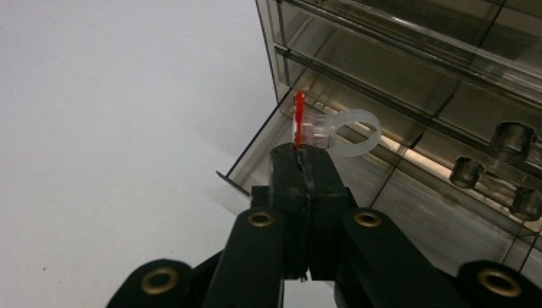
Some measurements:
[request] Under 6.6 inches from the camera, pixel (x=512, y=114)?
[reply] Yes.
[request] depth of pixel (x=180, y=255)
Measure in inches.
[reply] 7.4 inches.
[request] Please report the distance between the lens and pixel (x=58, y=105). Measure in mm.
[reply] 239 millimeters.
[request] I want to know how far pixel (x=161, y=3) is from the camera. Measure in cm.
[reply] 26.1 centimeters.
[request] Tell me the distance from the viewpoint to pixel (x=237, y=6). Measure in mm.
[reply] 249 millimeters.
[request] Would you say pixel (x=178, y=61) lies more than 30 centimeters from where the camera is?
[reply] No.
